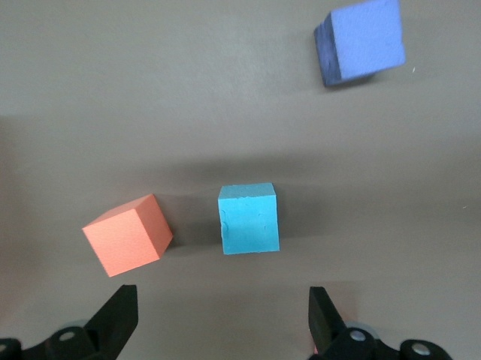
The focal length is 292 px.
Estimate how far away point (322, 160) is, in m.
0.339
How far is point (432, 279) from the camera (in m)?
0.376
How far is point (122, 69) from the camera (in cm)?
31.4
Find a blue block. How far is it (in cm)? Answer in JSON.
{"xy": [249, 218], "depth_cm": 29.4}
